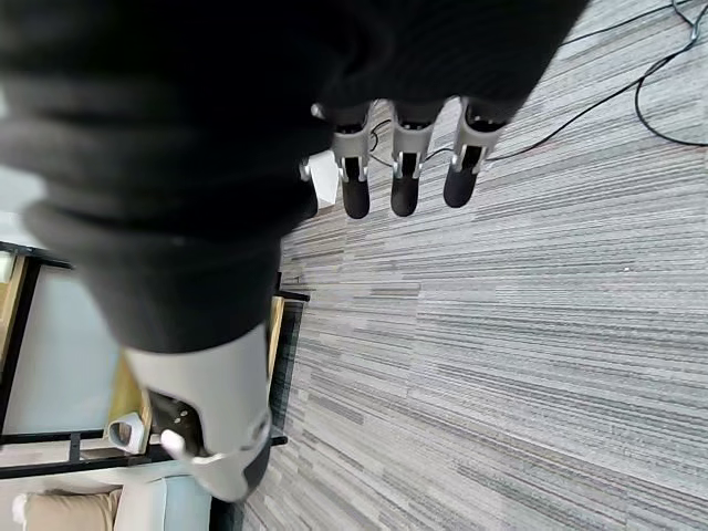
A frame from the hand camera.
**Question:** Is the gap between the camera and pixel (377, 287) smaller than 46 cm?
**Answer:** No

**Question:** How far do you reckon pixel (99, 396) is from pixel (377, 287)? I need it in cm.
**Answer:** Roughly 99.0 cm

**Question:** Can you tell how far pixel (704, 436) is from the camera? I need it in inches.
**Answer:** Roughly 18.1 in

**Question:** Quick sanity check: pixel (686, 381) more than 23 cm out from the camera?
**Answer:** Yes

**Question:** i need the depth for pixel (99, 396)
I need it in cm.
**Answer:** Roughly 115.6 cm

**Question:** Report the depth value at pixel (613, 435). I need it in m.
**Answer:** Roughly 0.540 m

